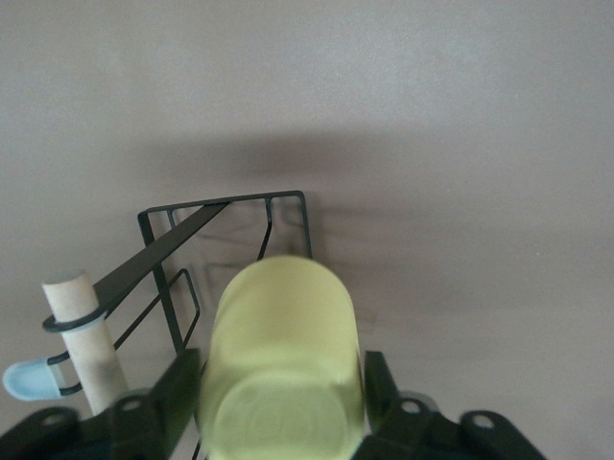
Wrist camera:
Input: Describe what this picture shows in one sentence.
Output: A black gripper has a pale yellow cup between its fingers, next to a black wire rack with a pale wooden rod and a light blue piece, on a plain greyish surface.
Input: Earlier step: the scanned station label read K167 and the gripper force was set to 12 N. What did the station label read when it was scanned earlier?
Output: The station label read K167.
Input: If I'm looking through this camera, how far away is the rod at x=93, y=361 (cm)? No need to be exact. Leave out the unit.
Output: 13
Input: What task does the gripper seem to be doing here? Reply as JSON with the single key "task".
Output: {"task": "moving a pale yellow cup near a black wire rack, either placing it there or taking it away"}
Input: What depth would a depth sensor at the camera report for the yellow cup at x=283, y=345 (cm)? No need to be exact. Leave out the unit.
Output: 13
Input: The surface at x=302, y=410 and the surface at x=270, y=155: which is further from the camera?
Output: surface at x=270, y=155
